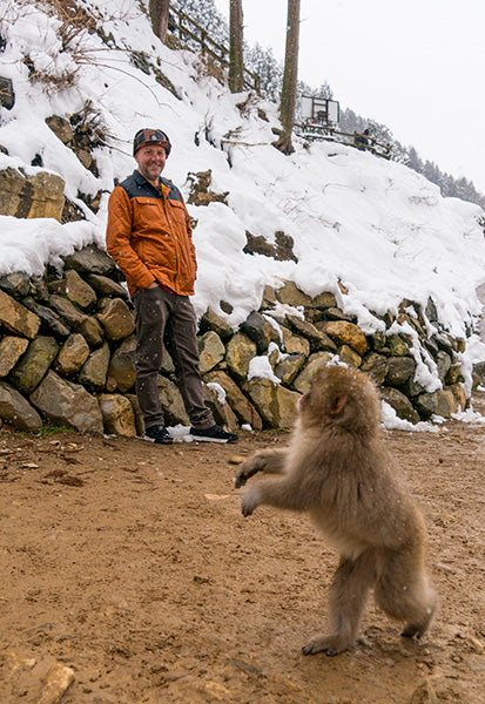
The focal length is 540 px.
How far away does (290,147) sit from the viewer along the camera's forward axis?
42.7 ft

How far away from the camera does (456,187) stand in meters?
52.1

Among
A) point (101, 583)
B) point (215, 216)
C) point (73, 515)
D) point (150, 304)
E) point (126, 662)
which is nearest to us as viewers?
point (126, 662)

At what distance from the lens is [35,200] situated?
5.12 m

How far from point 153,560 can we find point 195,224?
4.68 meters

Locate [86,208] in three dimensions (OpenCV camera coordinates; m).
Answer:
(-1.64, -1.51, 5.66)

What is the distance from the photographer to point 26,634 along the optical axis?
1.90 metres

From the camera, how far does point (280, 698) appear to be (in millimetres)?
1738

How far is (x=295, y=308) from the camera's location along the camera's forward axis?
6.69 meters

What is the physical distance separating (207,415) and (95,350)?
3.84 ft

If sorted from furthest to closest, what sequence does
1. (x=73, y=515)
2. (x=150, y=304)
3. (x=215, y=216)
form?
1. (x=215, y=216)
2. (x=150, y=304)
3. (x=73, y=515)

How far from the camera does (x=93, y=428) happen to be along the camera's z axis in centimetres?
459

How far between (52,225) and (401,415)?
471 cm

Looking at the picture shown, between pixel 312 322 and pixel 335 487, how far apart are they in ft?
16.0

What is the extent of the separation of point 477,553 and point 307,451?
1.77 metres

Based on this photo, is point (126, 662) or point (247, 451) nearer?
point (126, 662)

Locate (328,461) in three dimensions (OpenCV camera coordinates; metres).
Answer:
(0.32, 0.42, 2.04)

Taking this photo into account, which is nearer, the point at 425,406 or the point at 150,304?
the point at 150,304

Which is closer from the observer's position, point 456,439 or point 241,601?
point 241,601

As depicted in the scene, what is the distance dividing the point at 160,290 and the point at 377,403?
9.48 ft

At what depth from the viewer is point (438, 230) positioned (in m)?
13.5

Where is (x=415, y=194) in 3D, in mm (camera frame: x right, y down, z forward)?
(4573, -4184, 14289)

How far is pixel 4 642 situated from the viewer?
1.84m
